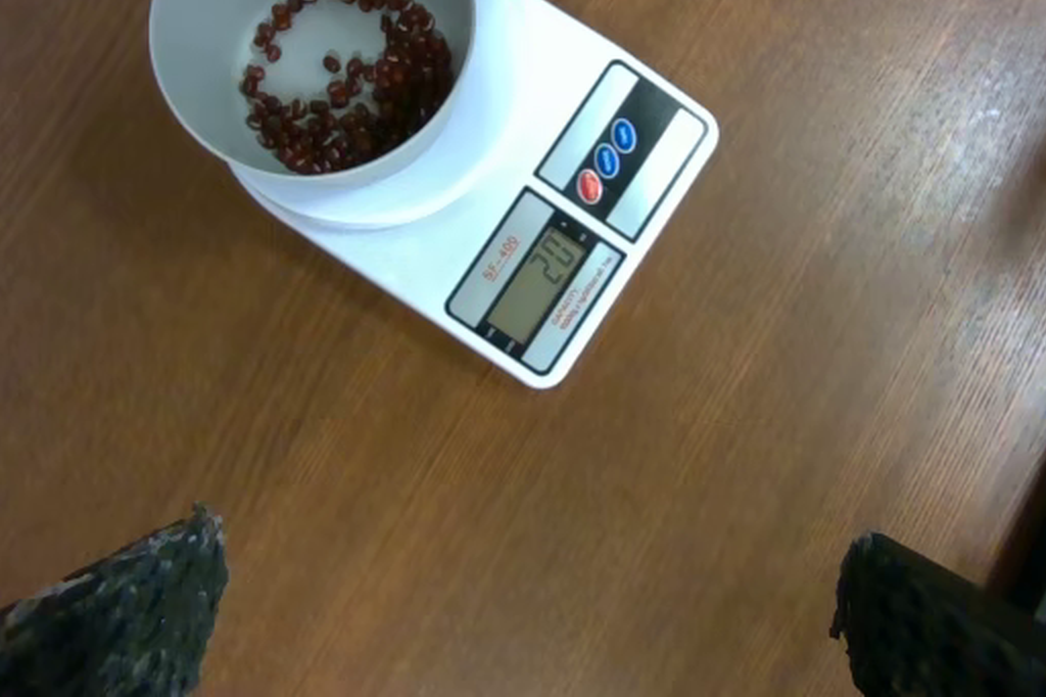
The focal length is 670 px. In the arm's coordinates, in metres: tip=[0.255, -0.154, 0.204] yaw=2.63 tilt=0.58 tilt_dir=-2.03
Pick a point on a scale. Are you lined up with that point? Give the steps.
Scale: pixel (583, 227)
Spot straight below the gripper: (552, 461)
Error right in the image ≈ 0.012 m
Error up in the image ≈ 0.105 m
Image right, in the arm's axes = (cos(yaw), sin(yaw)) = (cos(2.63), sin(2.63)) = (-0.872, 0.490)
Image up, in the arm's axes = (-sin(yaw), cos(yaw)) = (-0.490, -0.872)
Move = error right * image right + error up * image up = 0.012 * (-0.872, 0.490) + 0.105 * (-0.490, -0.872) = (-0.062, -0.086) m
New position = tip + move = (0.255, -0.154) + (-0.062, -0.086) = (0.193, -0.240) m
Length of the move = sqrt((-0.062)^2 + (-0.086)^2) = 0.106 m
Lined up (within 0.02 m)? 0.106 >= 0.02, so no
